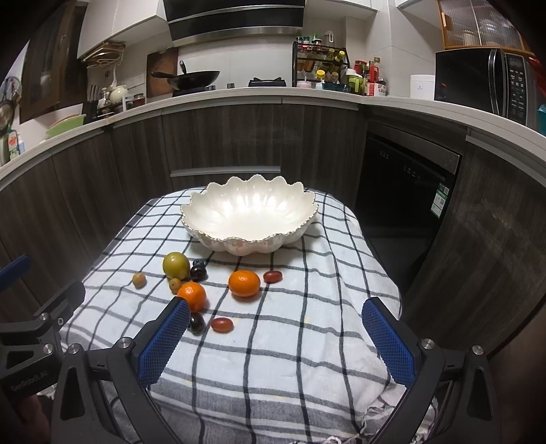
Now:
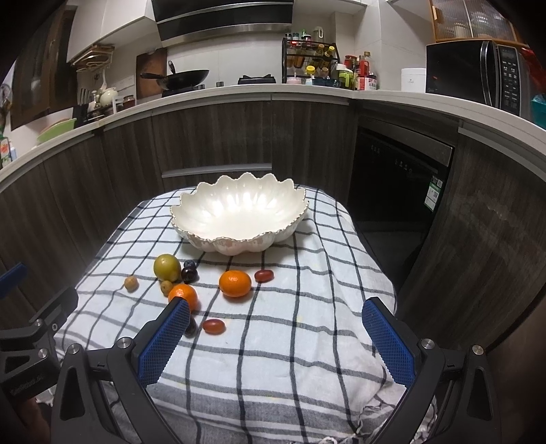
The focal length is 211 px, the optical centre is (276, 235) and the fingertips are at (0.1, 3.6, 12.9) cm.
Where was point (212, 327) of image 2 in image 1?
[220, 325]
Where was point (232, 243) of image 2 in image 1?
[242, 243]
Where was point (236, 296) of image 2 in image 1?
[245, 295]
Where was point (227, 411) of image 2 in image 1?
[233, 409]
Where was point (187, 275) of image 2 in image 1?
[196, 274]
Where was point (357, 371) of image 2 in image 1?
[362, 372]
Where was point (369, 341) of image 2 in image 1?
[371, 342]
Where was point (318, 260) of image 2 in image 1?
[326, 263]
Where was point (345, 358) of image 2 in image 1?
[351, 359]
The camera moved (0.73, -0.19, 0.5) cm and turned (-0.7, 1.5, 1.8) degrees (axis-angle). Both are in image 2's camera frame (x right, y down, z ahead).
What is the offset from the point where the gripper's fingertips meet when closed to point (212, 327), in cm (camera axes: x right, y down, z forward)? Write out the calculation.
In image 1: (220, 325)
Lens distortion: too large to triangulate
Depth by eye ≈ 24.2 cm
Right of the camera ≈ -8.1 cm
Down from the camera ≈ 11.7 cm
Offset = (right, down, depth) - fingertips = (-8.1, 11.7, 24.2) - (0.1, 3.6, 12.9) = (-8.2, 8.1, 11.3) cm
Between the fingers? no
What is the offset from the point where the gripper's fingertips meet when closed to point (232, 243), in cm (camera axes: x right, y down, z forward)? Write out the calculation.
In image 1: (242, 243)
Lens distortion: small
Corrected for the turn = (242, 243) rotated by (0.7, -1.5, -1.8) degrees = (237, 242)
Shift in x = 237 - 232 = 5 px, too small to triangulate
Depth by eye ≈ 30.9 cm
Right of the camera ≈ -6.6 cm
Down from the camera ≈ 1.2 cm
Offset = (right, down, depth) - fingertips = (-6.6, 1.2, 30.9) - (0.1, 3.6, 12.9) = (-6.7, -2.4, 18.0) cm
Between the fingers? no
